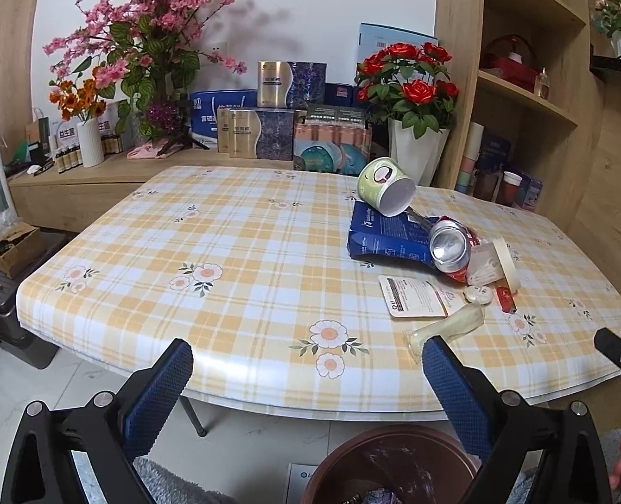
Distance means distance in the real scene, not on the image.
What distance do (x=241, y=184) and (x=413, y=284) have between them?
434mm

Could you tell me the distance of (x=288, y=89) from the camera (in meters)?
0.79

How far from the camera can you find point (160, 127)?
900 mm

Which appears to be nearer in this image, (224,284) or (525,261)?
(224,284)

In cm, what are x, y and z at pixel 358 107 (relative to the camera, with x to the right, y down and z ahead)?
(15.9, -47.8, 85.2)

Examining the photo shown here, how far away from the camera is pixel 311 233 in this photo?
0.45m

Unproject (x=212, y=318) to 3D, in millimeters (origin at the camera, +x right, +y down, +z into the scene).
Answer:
(-104, 71, 286)

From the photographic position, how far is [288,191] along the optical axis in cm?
59.1

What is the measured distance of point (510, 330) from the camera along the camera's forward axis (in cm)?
29.6

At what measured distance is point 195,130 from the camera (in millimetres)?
955

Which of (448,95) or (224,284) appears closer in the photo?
(224,284)

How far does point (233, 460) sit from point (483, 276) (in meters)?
0.65

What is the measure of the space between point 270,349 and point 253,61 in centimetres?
103.5

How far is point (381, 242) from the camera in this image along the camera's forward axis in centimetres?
36.9

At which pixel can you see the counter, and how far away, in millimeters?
[224, 274], 348 millimeters

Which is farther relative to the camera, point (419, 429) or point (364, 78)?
point (364, 78)

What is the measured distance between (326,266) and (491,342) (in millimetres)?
238

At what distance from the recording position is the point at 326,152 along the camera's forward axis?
0.70m
